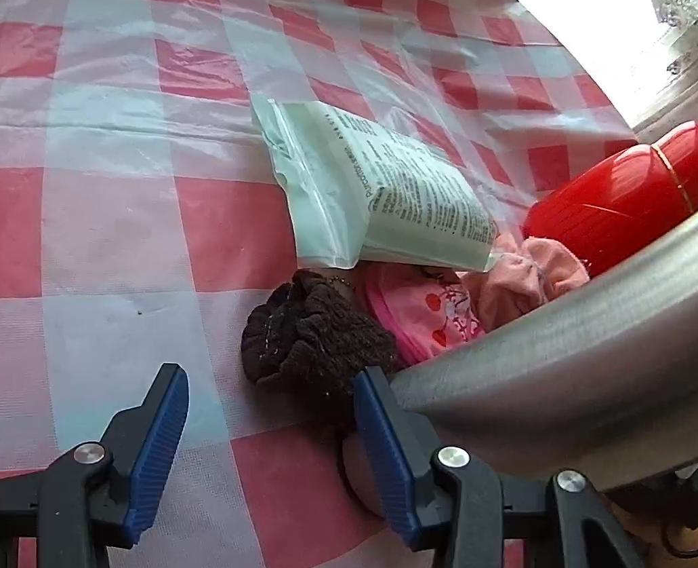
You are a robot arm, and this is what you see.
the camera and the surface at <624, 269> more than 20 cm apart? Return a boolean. false
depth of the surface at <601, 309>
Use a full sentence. The surface at <601, 309> has a depth from the camera of 9.4 cm.
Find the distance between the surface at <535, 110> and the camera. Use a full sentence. The depth of the surface at <535, 110> is 46.7 cm.
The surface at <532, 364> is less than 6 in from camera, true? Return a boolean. true
